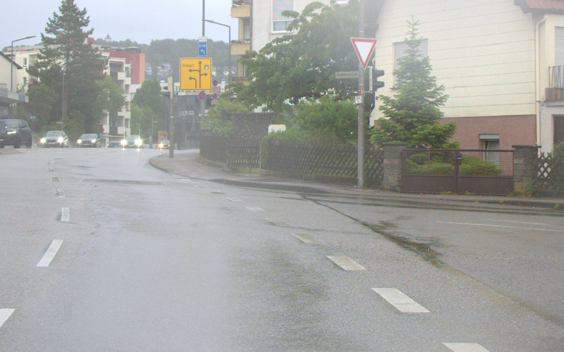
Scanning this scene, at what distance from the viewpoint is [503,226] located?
20661 millimetres

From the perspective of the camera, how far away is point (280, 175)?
35431mm

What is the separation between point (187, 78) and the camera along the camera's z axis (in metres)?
62.4

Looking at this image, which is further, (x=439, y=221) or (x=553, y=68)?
(x=553, y=68)

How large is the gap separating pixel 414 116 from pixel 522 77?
3.26 m

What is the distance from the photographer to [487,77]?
114ft

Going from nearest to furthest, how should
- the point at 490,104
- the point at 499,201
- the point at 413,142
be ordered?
the point at 499,201, the point at 413,142, the point at 490,104

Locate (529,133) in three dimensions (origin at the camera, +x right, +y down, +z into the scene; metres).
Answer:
(6.08, -1.03, 33.18)

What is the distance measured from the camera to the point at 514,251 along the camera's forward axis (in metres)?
16.5

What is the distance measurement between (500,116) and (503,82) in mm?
883

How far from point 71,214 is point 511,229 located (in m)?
6.78

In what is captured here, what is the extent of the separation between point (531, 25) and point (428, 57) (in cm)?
453

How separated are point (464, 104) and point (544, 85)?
3.29 metres

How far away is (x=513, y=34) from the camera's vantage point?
3371cm

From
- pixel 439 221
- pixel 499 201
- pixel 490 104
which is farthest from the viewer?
pixel 490 104

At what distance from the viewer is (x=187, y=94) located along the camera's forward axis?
6234 centimetres

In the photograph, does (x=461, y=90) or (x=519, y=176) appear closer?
(x=519, y=176)

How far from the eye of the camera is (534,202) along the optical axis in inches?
1057

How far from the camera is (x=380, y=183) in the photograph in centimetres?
3180

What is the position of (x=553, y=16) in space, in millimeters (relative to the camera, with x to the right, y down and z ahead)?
(6579, -3832, 32557)

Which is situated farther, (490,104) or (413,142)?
(490,104)

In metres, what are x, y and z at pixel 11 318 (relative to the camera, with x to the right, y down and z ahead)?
(-2.07, 1.08, 10.34)

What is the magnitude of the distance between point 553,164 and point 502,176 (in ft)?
11.8
